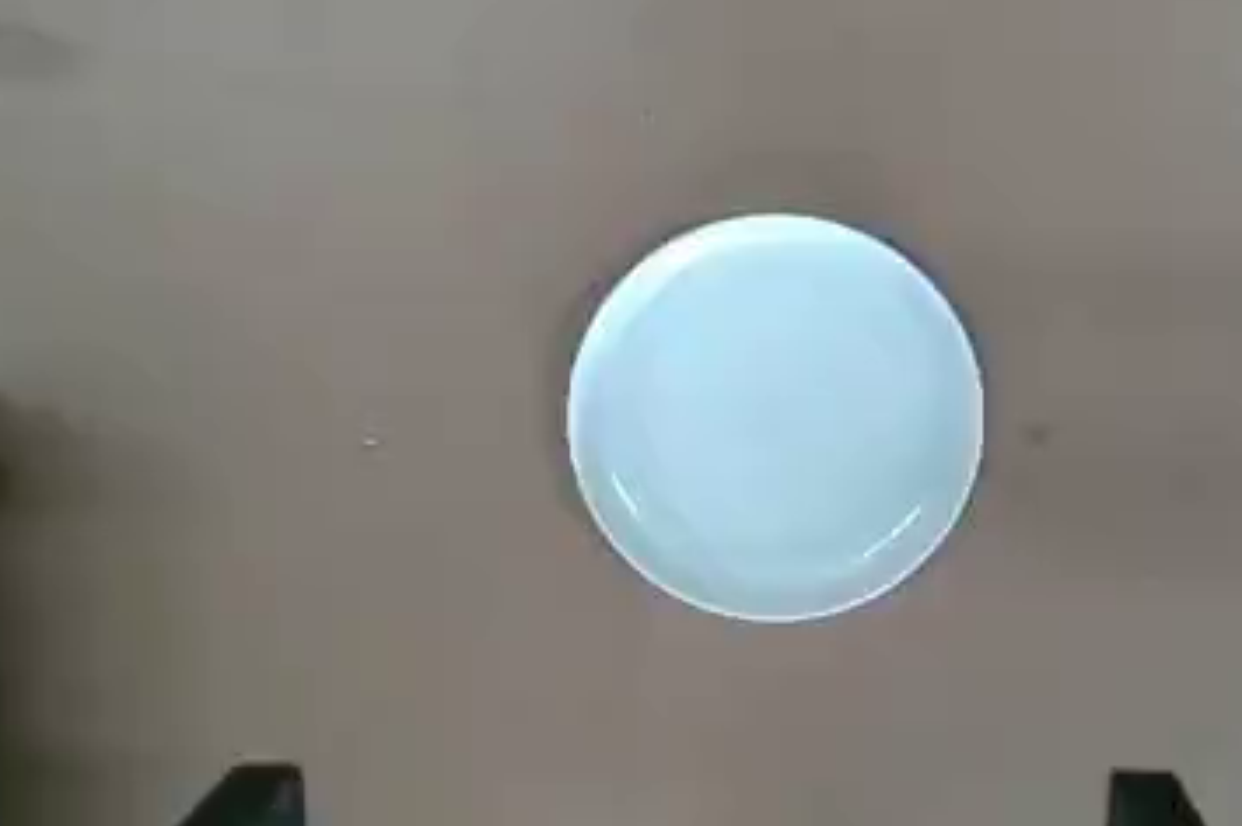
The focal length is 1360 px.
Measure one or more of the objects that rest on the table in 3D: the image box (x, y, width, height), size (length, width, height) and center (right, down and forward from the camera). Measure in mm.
white plate: [567, 214, 416, 409], [181, 180, 17], [70, 4, 614] mm

